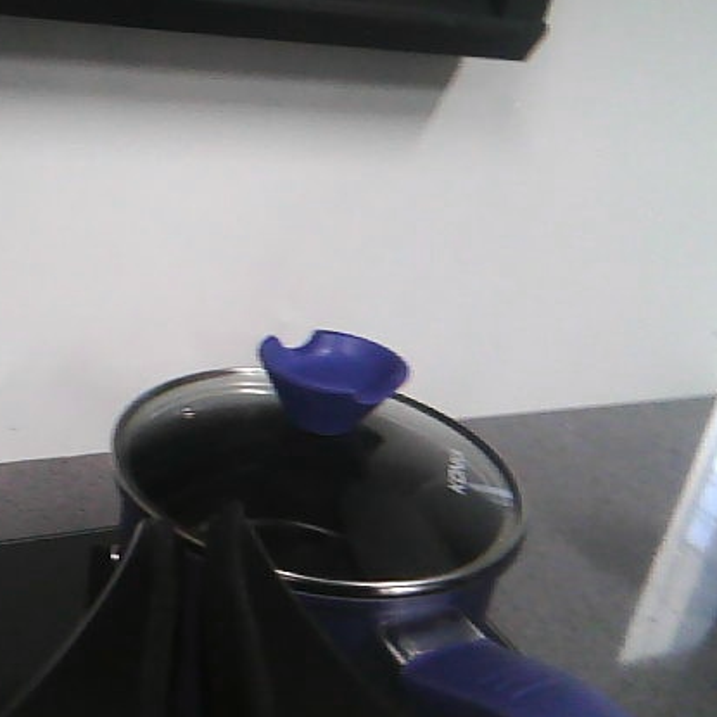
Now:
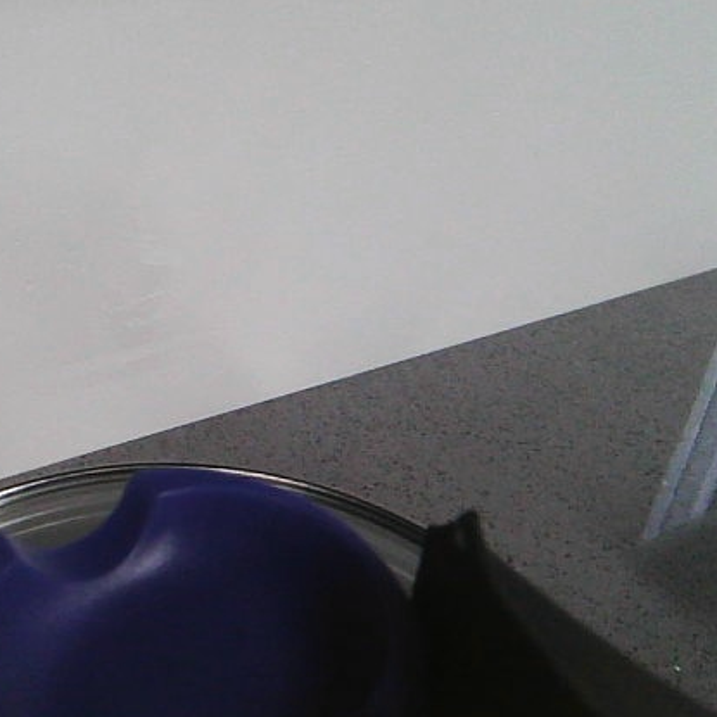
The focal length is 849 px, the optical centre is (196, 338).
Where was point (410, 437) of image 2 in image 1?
hidden
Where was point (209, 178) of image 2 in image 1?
[322, 271]
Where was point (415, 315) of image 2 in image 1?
[451, 388]
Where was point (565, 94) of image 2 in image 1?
[566, 249]
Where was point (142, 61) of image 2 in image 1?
[292, 197]
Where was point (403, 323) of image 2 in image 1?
[442, 392]
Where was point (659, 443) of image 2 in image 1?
[612, 489]
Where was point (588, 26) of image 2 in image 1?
[583, 207]
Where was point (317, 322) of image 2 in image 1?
hidden
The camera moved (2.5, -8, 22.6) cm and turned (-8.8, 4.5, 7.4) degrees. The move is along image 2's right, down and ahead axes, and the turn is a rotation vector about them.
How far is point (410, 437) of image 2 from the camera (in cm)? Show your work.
Match in image 1: hidden, so can't triangulate
Estimated depth ≈ 44.3 cm
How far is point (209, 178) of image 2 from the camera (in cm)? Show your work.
Match in image 1: (322, 271)
Lens distortion: small
With the camera's turn undone = (322, 271) rotated by (8.8, -4.5, -7.4) degrees = (239, 127)
Shift in y = 127 − 178 = -51 px
Pixels from centre = 127 − 338 = -211 px
Depth = (focal length × move down − pixels from centre × move ahead) / shift = (849 × (-8) − (-211) × 22.6) / (-51) = (-6792 − (-4768.6)) / (-51) = -2023.4 / (-51) = 39.7 cm
